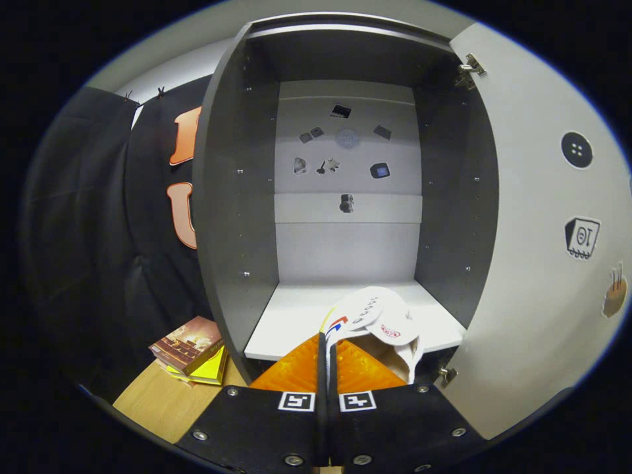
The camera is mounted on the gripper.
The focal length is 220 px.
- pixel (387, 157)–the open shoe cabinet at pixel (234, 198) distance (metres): 0.372
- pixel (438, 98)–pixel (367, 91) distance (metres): 0.205
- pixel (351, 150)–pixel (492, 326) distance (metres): 0.478
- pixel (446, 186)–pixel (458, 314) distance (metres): 0.272
